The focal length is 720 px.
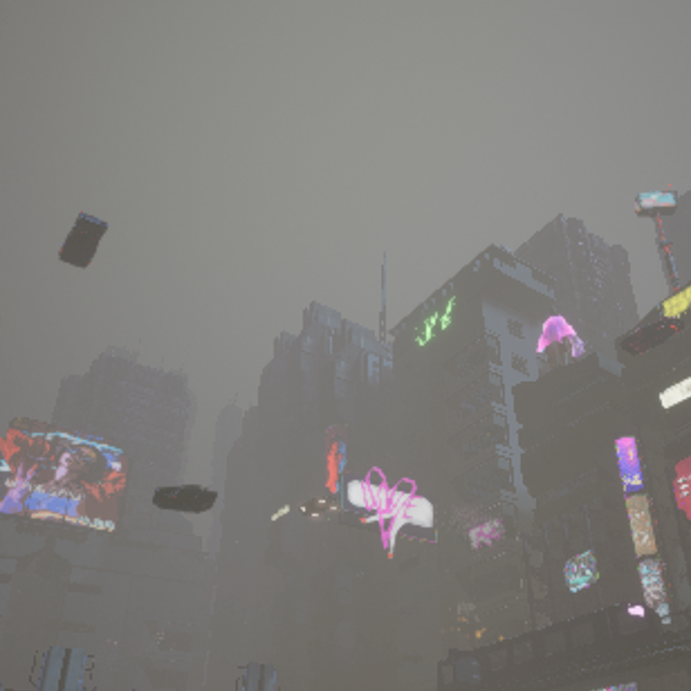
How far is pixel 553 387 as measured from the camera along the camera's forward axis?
72038mm

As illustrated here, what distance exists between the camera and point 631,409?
61.9 m

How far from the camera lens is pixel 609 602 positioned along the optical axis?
58.1m

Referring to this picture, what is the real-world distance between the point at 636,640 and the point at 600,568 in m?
18.5

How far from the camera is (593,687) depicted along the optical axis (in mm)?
47750

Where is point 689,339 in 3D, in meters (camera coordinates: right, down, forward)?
(30.27, -0.37, 58.91)

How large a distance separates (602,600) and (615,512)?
8.27m

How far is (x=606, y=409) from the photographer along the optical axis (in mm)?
64473

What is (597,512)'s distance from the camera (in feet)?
203

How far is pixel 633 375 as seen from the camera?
63.0 metres

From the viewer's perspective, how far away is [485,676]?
52.7 metres

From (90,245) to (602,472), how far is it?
46.7m

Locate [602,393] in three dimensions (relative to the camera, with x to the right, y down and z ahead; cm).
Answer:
(2493, 483, 6566)

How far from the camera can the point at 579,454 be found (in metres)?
65.5

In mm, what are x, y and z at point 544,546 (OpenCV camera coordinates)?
(18805, 19025, 63488)

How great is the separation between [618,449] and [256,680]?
3663cm
